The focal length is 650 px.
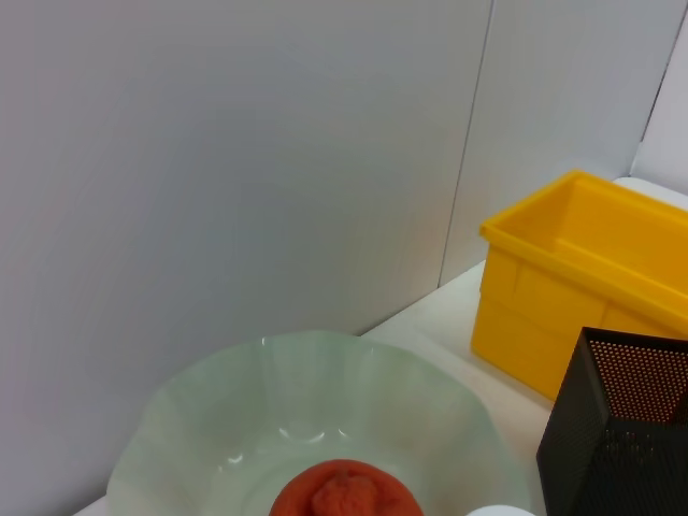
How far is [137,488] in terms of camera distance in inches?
13.54

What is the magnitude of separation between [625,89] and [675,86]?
0.366ft

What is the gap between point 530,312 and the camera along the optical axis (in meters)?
0.458

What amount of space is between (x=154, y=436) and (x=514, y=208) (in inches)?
11.35

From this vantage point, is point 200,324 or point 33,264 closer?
point 33,264

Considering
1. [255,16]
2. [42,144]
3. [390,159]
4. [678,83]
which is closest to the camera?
[42,144]

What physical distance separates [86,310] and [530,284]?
0.282 m

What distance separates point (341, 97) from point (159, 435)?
0.736 ft

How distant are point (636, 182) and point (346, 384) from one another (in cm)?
57.3

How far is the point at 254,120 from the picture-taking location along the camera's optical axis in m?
0.357

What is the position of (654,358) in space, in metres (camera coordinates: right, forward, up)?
(0.184, 0.384, -0.057)

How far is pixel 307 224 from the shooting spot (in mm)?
427

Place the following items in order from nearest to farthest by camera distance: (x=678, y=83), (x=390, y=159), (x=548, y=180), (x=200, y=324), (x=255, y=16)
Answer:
(x=255, y=16) < (x=200, y=324) < (x=390, y=159) < (x=548, y=180) < (x=678, y=83)

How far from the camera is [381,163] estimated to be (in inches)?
17.90

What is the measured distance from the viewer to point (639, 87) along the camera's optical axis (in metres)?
0.741

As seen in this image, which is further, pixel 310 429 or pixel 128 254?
pixel 310 429

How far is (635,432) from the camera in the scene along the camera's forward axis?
12.74 inches

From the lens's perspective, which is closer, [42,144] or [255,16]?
[42,144]

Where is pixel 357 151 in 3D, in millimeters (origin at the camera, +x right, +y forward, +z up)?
(14, 430, 73)

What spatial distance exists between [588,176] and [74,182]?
0.393m

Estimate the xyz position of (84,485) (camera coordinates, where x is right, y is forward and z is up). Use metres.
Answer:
(-0.148, 0.388, -0.132)

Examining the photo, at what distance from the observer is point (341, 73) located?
0.389 m

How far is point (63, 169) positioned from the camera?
0.961 ft
